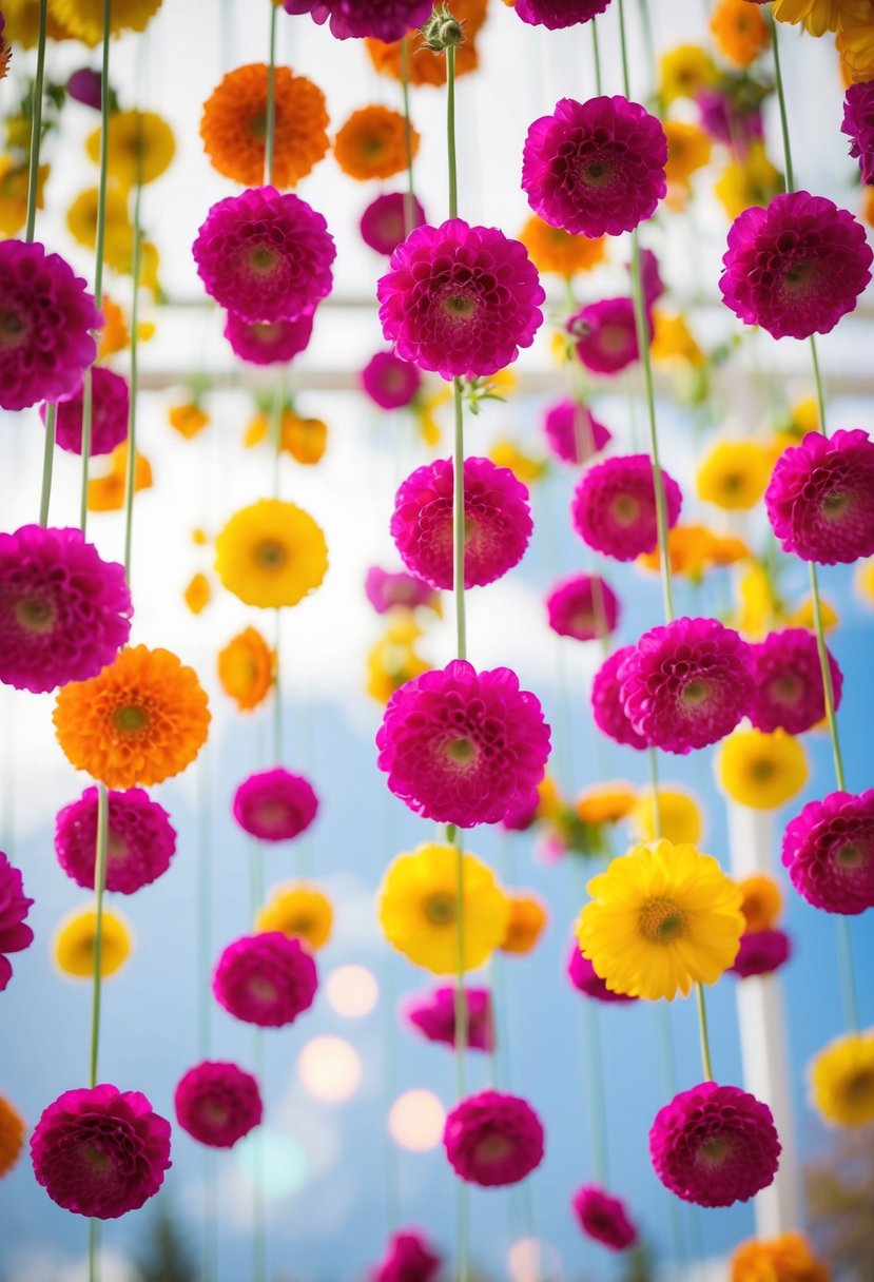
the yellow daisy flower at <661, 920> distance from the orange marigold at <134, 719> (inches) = 9.8
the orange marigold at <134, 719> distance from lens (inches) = 24.6
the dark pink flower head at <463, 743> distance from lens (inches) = 22.2
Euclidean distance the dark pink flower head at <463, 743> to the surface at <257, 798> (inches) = 13.6
